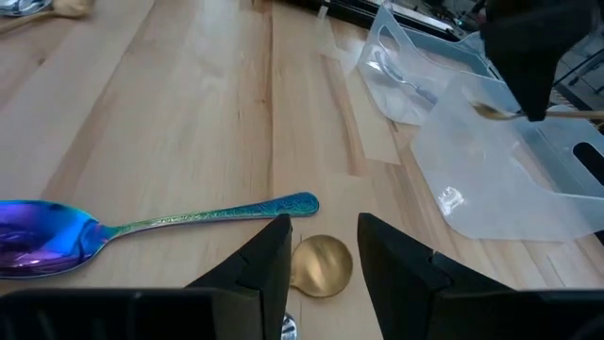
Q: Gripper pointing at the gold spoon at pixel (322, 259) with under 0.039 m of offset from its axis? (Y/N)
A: N.
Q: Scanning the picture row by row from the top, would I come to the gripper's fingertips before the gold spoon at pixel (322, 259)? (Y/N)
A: Y.
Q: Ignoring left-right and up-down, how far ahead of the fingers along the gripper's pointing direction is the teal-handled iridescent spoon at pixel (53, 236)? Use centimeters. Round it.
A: 3 cm.
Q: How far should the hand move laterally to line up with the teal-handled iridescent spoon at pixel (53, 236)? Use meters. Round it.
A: Left 0.13 m.
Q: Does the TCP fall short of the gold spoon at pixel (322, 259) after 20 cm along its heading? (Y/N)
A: N.
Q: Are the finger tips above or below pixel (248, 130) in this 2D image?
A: Below.
